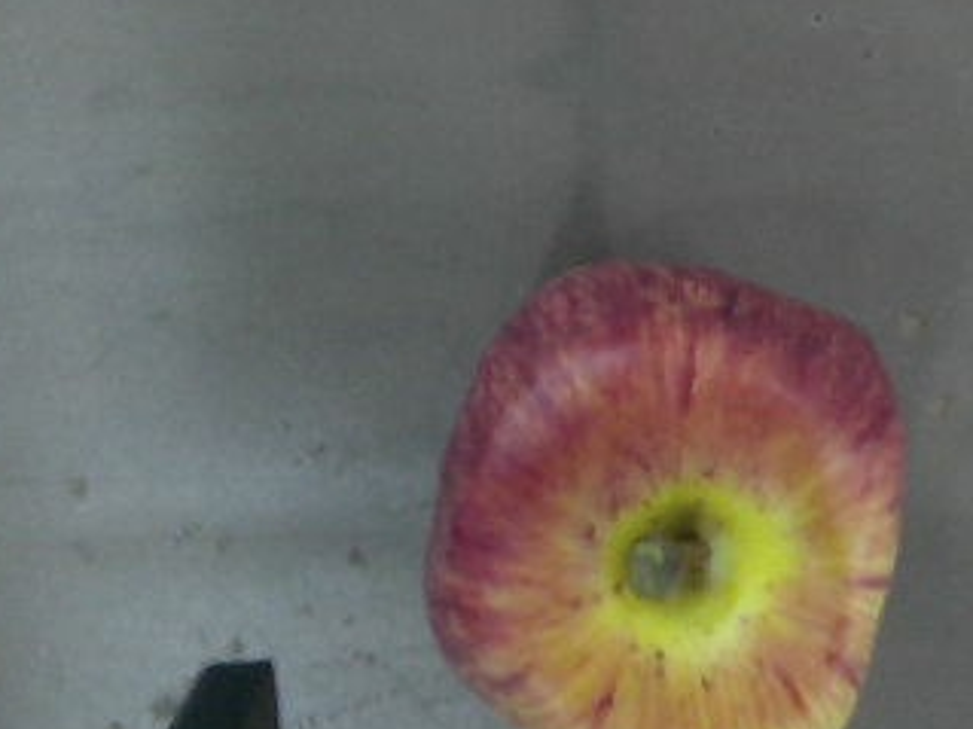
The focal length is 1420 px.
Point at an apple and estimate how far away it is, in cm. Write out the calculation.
Location: (669, 507)
Edges: (442, 479), (885, 594)
Size in pixels = √((885 − 442)² + (594 − 479)²) = 458 px
Actual size ≈ 5.6 cm
Depth = focal length × actual size ÷ size in pixels = 1420 × 5.6 ÷ 458 = 17.4 cm
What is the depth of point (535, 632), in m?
0.17
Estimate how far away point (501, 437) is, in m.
0.17
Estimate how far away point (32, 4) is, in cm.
22.5
